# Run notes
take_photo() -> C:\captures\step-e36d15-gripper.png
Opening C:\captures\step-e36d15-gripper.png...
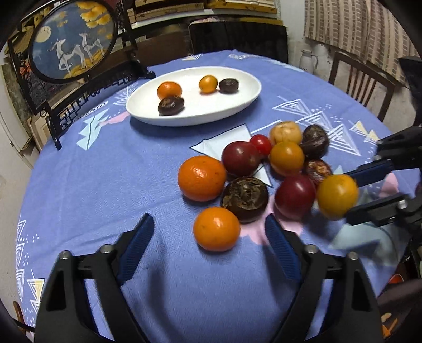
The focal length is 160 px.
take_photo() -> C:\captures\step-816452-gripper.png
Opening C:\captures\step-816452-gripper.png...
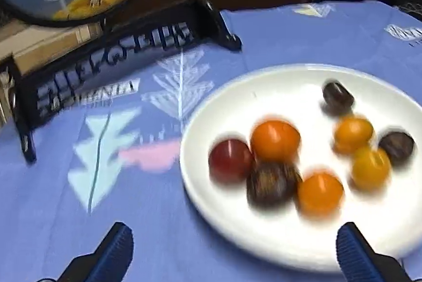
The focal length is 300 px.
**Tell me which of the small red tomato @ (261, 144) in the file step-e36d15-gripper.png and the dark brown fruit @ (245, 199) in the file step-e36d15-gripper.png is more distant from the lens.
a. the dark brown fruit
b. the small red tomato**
b

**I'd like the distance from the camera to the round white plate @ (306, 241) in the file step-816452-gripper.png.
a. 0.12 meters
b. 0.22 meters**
b

